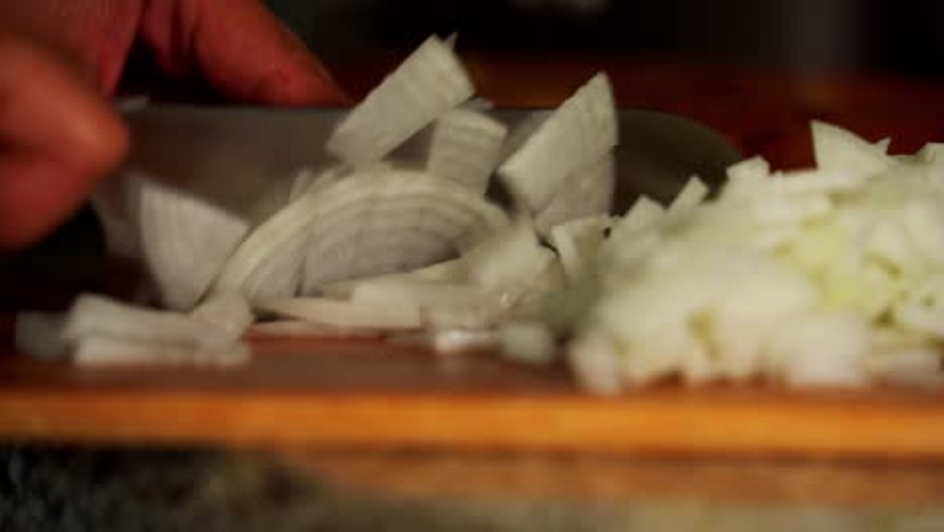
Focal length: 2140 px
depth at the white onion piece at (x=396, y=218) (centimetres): 60.1
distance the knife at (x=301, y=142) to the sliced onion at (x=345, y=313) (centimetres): 6.7
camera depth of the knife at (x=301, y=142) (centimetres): 62.1
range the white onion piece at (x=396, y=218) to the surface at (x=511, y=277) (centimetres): 3.9
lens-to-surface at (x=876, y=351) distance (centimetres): 52.9
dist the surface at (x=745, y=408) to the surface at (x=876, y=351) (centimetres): 5.8
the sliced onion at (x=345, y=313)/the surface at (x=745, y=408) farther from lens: sliced onion at (x=345, y=313)
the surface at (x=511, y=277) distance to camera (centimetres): 58.5
